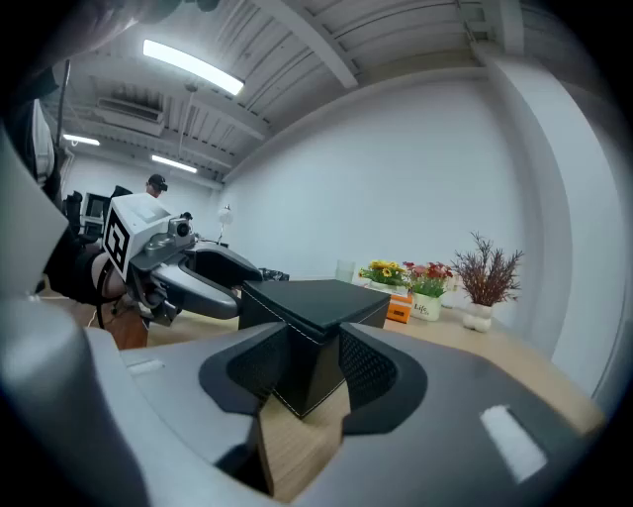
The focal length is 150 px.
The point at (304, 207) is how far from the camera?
About 5.1 ft.
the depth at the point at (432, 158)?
About 2.7 ft.
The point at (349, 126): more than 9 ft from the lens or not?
No.
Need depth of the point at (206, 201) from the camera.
About 11.6 ft.
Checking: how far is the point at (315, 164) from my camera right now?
About 4.9 ft.
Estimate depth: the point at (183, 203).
About 10.2 ft.
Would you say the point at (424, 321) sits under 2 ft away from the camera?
Yes.
